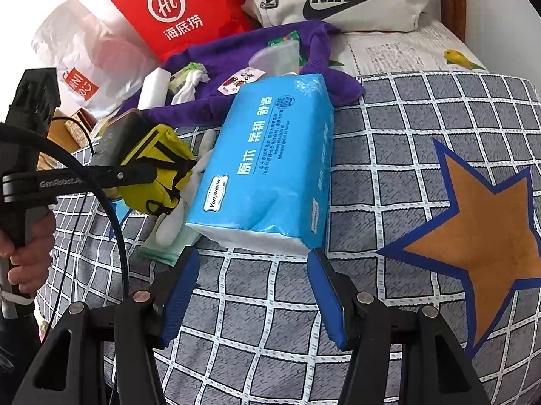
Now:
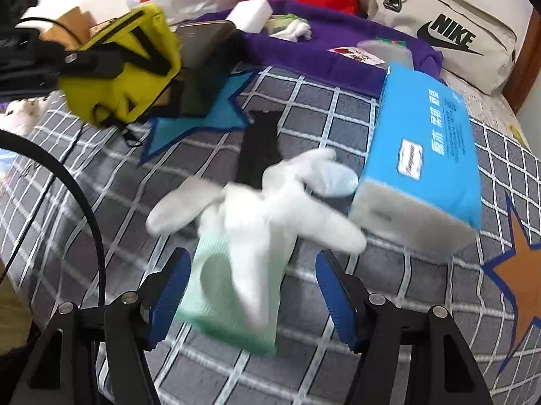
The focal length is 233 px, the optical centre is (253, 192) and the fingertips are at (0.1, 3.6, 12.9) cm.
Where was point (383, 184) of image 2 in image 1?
[196, 223]
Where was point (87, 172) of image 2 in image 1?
[84, 254]
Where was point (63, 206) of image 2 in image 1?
[76, 280]
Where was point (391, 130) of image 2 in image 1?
[212, 171]
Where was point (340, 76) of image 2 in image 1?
[220, 115]
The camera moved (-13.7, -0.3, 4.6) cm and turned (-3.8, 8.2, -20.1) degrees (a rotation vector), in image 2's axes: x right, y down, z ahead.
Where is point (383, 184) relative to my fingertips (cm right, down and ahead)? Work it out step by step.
Same point in image 1: (196, 223)
Lens distortion: too large to triangulate
Estimated depth ≈ 11.0 cm
Right of the camera ≈ 6.9 cm
Down from the camera ≈ -0.4 cm
Offset = (right, down, depth) - fingertips = (6.9, -0.4, 11.0) - (0.1, 3.6, 12.9) = (6.8, -4.0, -1.9) cm
Would the fingertips close on that exact spot? no
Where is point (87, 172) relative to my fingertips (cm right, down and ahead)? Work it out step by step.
Same point in image 1: (84, 254)
Lens distortion: too large to triangulate
Estimated depth ≈ 19.0 cm
Right of the camera ≈ -16.6 cm
Down from the camera ≈ -2.0 cm
Offset = (right, down, depth) - fingertips = (-16.6, -2.0, 19.0) - (0.1, 3.6, 12.9) = (-16.7, -5.6, 6.1) cm
Would the fingertips close on that exact spot? no
